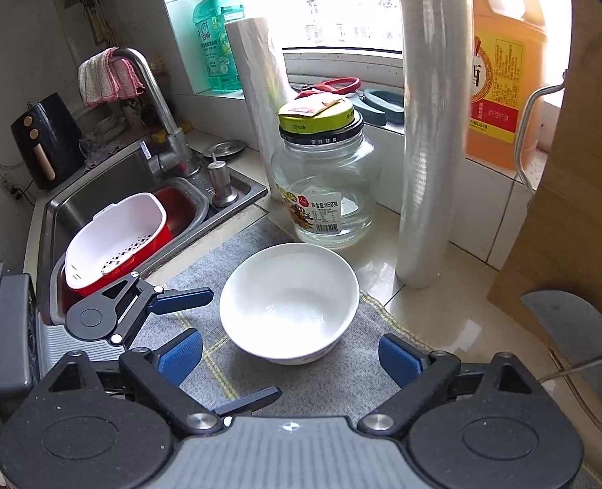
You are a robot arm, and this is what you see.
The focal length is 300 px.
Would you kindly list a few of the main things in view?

Bowl, glass jar, sink, faucet, basket, bottles

Tell me how far it is between the point at (382, 51) and the sink at (100, 198).

Roughly 0.823 m

Between the point at (504, 365) and the sink at (100, 198), which is at greater depth?

The sink at (100, 198)

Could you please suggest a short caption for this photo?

Robot gripper over a kitchen counter

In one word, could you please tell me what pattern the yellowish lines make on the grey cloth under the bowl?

Plaid

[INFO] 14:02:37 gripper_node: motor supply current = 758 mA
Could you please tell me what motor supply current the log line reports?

758 mA

How far is the point at (343, 9) from the point at (419, 63)?

Roughly 0.358 m

Distance of the point at (133, 34) relative to the point at (504, 365)?

Roughly 1.063 m

